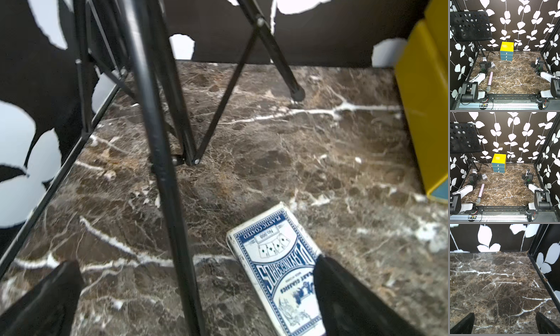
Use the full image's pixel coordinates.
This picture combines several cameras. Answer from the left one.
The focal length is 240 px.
### Is the gap between the fingertips and the blue-and-white card box at pixel (275,269) smaller than 30cm?
A. Yes
B. No
A

